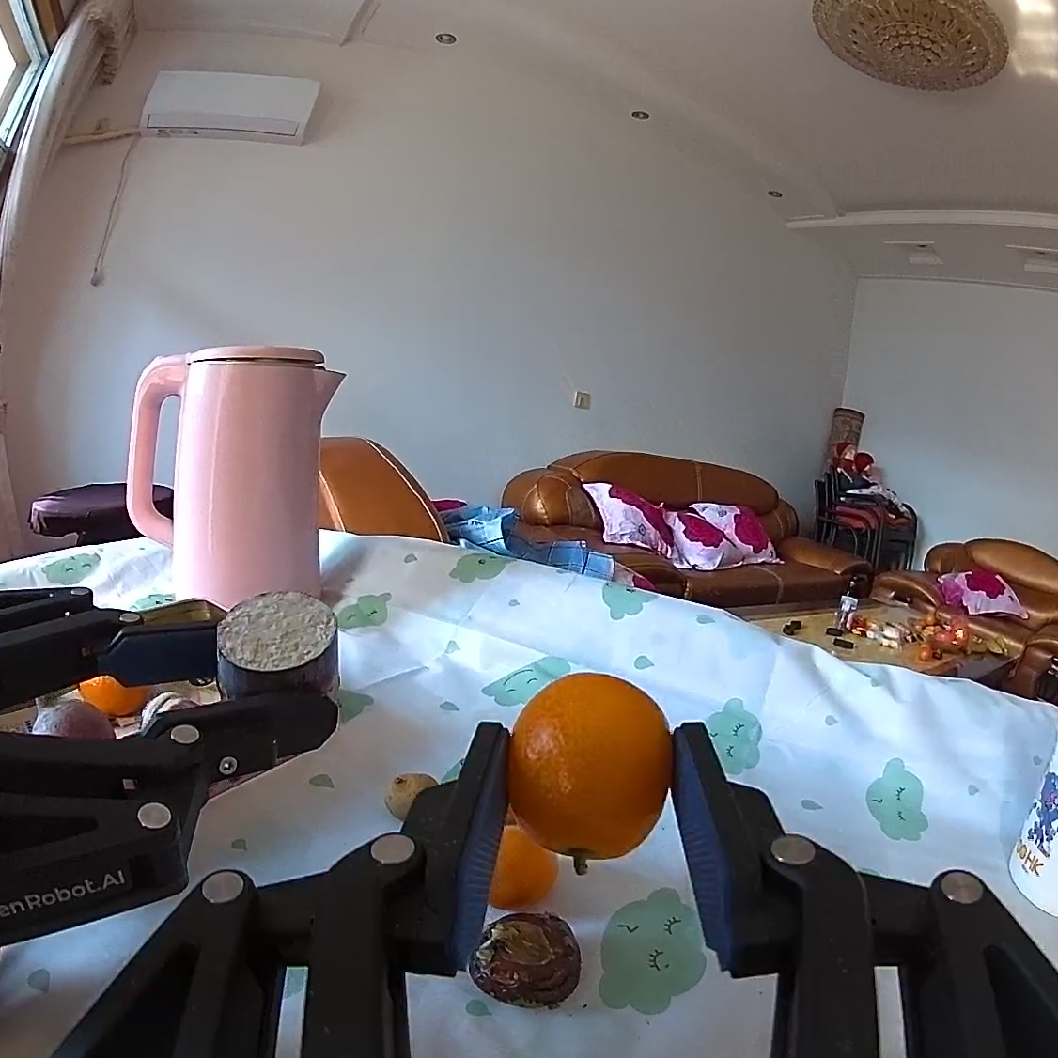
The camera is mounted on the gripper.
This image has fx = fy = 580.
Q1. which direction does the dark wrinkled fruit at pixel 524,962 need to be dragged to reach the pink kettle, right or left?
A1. left

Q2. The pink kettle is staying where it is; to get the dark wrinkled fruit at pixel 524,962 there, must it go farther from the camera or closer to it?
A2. farther

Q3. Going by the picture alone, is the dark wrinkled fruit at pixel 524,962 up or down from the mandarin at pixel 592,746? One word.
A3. down

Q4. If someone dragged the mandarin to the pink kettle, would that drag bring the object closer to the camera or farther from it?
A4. farther

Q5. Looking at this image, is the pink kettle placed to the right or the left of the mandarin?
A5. left

